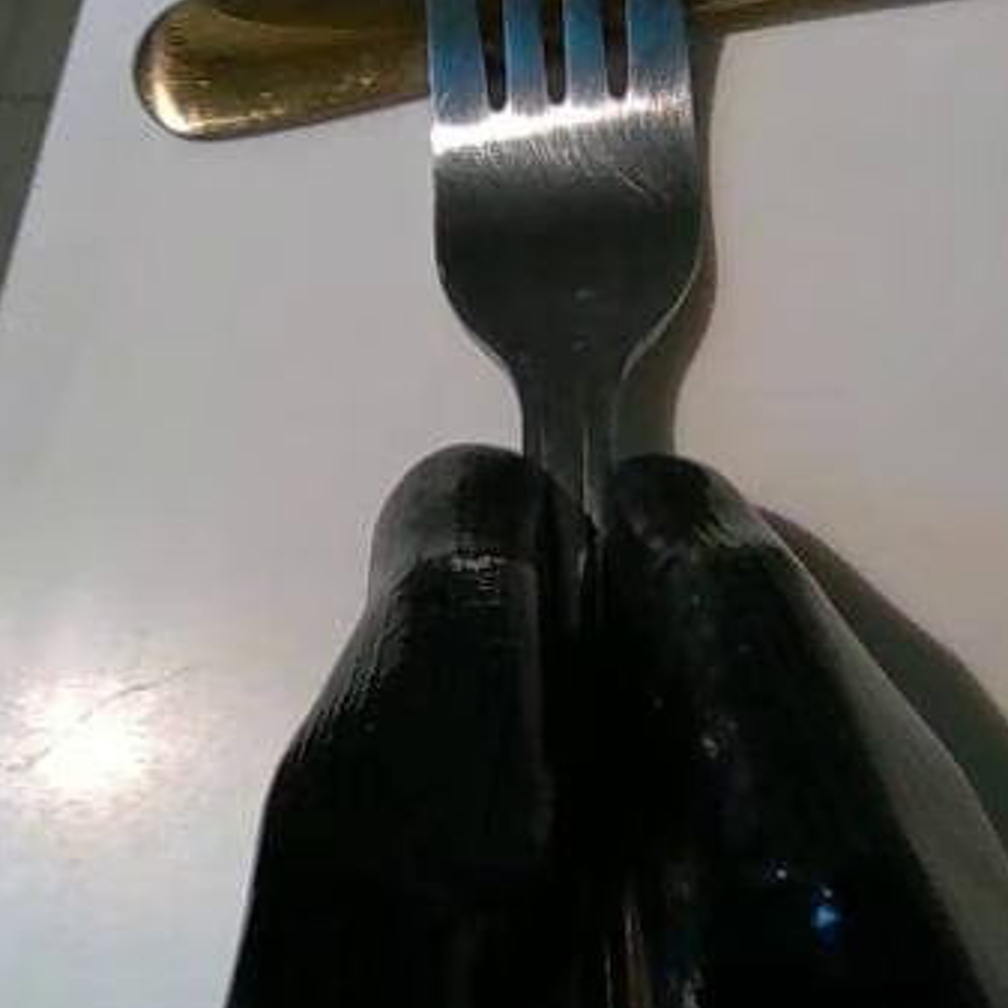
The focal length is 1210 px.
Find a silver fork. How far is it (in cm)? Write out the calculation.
Position in the image: (572, 216)
Endpoints: (436, 119), (693, 105)
Apparent size = √((693 − 436)² + (119 − 105)²) = 257 px
True size ≈ 2.5 cm
Depth = focal length × true size / apparent size = 1210 × 2.5 / 257 = 11.8 cm
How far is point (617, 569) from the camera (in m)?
0.097
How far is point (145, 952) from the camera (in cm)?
9.8
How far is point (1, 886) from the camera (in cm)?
10.3
